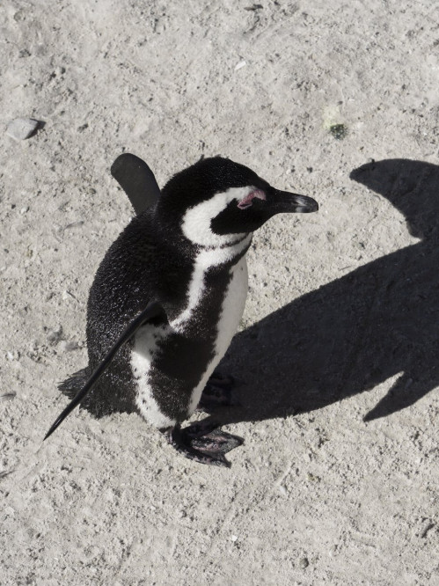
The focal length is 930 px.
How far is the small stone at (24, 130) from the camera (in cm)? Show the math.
Opposite edges: (5, 129), (41, 129)
Actual size ~ 12.4 cm
Size in pixels = 41 - 5 = 36 px
Distance from the camera = focal length * actual size / size in pixels = 930 * 12.4 / 36 = 320.3 cm
